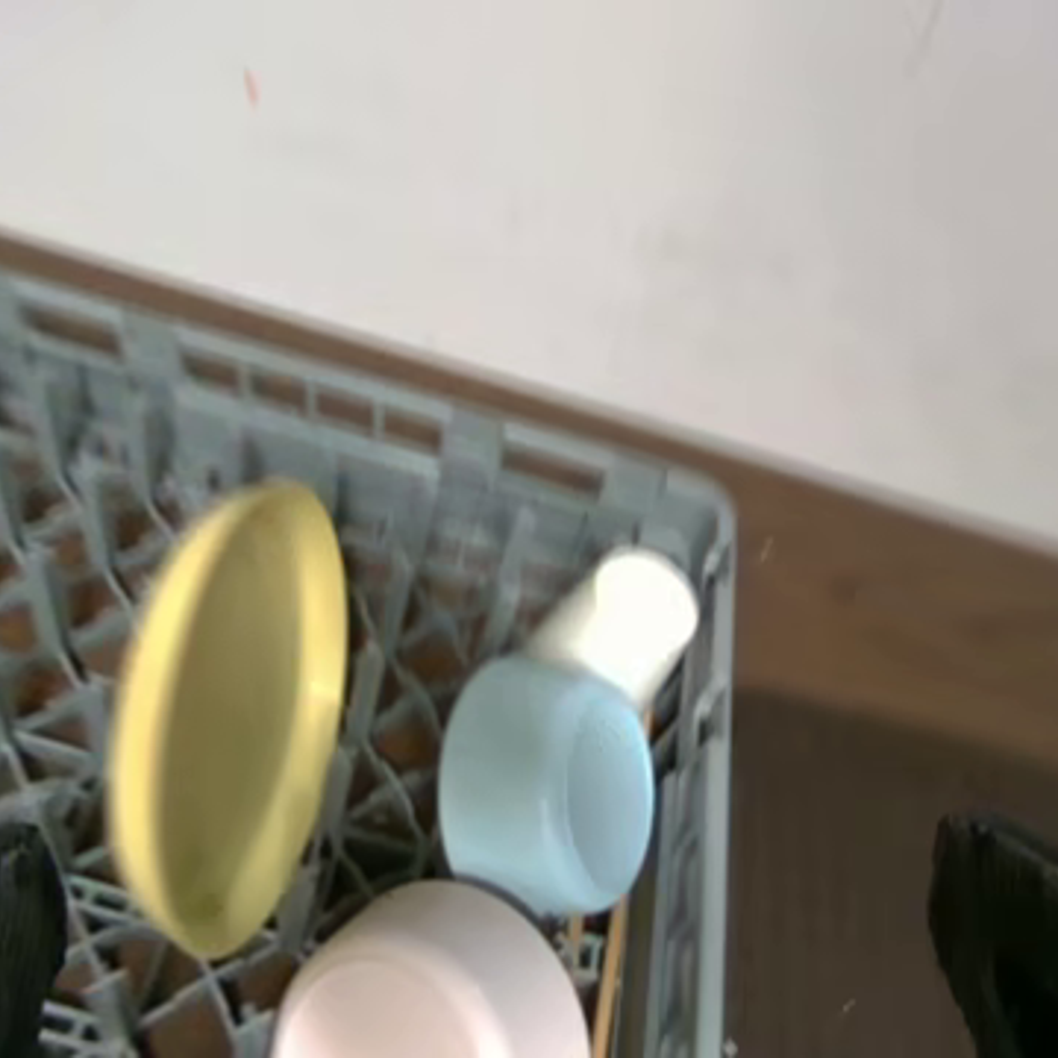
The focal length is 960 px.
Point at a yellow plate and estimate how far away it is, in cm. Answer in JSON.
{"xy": [233, 671], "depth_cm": 40.1}
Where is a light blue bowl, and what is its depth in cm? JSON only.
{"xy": [548, 768], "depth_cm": 37.8}
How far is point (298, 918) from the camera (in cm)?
42.2
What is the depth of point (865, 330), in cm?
62.5
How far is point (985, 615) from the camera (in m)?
0.667
